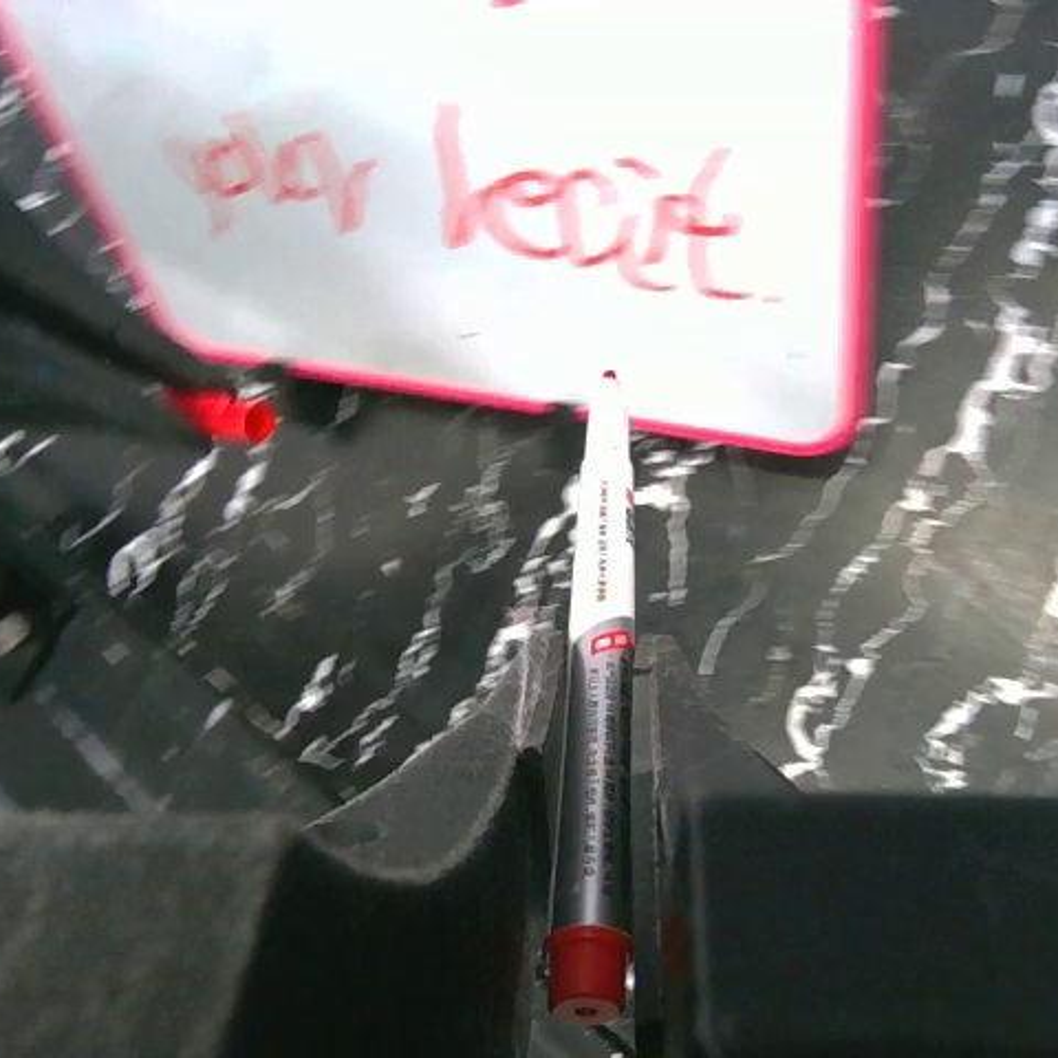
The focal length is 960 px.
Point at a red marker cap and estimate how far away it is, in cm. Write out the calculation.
Pixel: (234, 419)
Endpoints: (175, 409), (275, 423)
Size in the image = √((275 - 175)² + (423 - 409)²) = 101 px
True size ≈ 2.6 cm
Distance = focal length × true size / size in the image = 960 × 2.6 / 101 = 24.7 cm
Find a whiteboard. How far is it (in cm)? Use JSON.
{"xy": [461, 199], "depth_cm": 34.7}
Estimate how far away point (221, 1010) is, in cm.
3.0
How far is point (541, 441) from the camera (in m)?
0.433
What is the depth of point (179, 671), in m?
0.479
